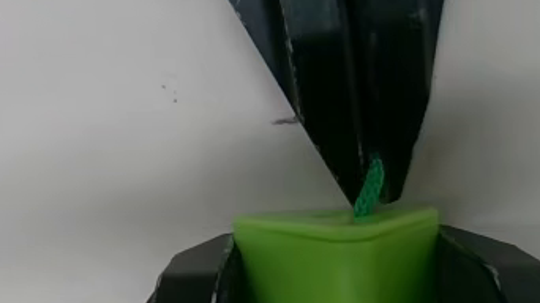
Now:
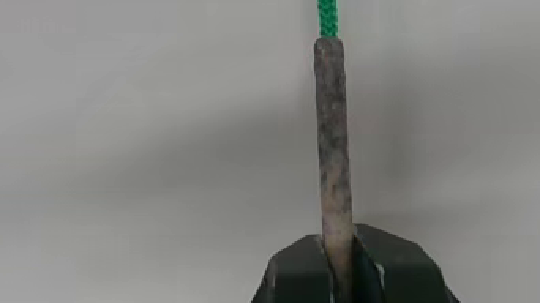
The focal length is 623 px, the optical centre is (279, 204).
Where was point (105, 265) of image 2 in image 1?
out of view
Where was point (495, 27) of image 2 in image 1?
out of view
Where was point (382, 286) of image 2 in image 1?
on the gripper
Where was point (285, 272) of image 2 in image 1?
on the gripper
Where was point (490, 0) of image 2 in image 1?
out of view
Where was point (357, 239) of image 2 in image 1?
on the gripper
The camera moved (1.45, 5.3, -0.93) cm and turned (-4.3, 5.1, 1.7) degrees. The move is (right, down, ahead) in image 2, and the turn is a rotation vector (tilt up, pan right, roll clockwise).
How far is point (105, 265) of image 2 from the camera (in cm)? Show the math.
In image 1: out of view, so can't triangulate
Estimated depth ≈ 11.1 cm
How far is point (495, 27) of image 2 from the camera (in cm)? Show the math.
In image 1: out of view, so can't triangulate
Estimated depth ≈ 11.4 cm
